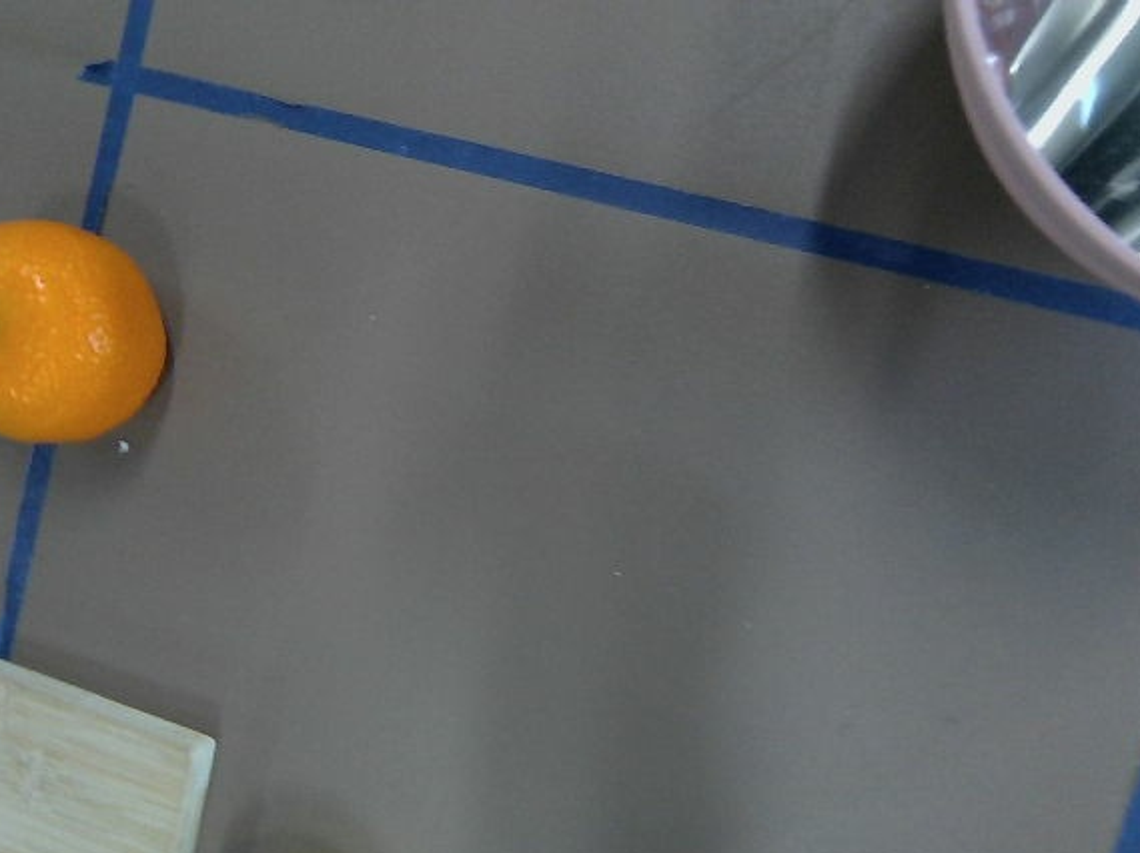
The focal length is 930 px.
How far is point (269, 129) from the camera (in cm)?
33.4
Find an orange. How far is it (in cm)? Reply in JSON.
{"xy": [45, 335], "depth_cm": 29.8}
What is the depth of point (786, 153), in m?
0.302
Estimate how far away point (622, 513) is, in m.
0.319
